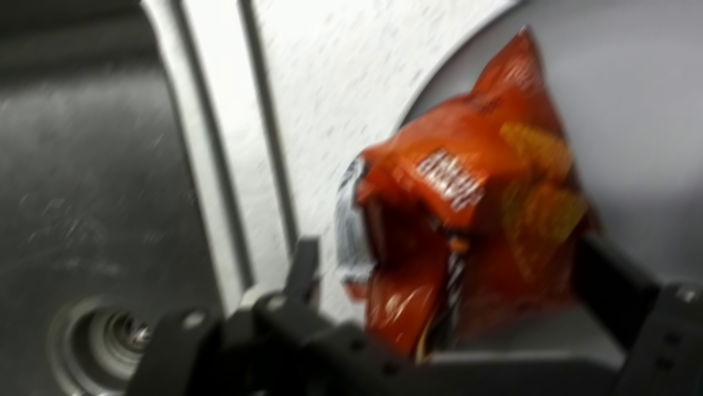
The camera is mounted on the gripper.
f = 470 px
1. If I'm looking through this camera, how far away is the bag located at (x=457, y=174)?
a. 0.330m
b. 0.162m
b
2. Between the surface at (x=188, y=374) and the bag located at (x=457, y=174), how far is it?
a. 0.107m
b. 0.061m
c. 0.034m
a
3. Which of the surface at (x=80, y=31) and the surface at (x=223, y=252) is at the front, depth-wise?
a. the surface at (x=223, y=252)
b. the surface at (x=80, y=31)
a
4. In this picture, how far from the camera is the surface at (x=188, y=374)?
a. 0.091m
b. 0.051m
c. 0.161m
a
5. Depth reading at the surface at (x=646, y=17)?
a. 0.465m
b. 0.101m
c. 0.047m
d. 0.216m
d
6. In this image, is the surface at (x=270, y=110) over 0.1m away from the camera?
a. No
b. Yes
b
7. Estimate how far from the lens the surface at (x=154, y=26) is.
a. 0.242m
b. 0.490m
a
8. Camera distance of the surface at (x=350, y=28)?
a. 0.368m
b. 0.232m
b
